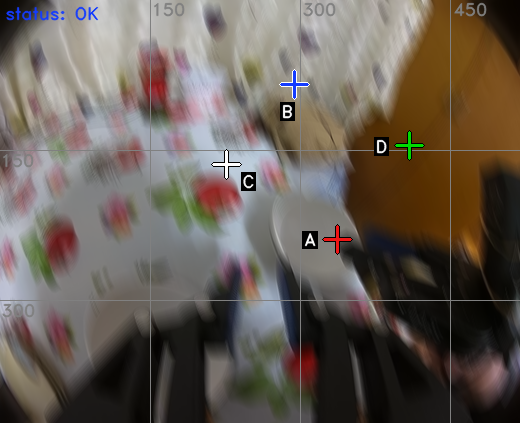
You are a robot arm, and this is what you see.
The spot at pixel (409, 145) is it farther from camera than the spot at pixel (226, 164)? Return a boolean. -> True
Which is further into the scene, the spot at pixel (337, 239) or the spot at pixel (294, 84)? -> The spot at pixel (294, 84).
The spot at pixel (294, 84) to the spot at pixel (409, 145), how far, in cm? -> 52.2 centimeters.
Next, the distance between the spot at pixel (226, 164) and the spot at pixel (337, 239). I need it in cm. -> 20.5 centimeters.
